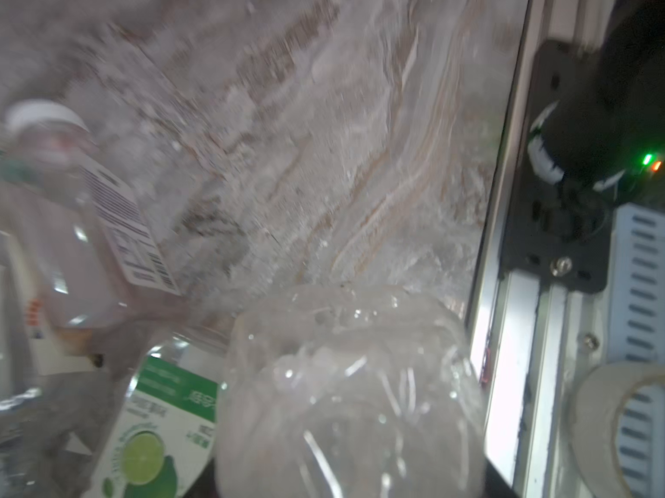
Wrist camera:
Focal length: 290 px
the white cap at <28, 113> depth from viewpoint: 183 mm.
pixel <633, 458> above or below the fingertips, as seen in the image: Below.
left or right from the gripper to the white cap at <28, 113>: Left.
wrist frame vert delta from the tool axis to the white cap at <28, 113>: Up 78 mm.
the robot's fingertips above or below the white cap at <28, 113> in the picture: Below.
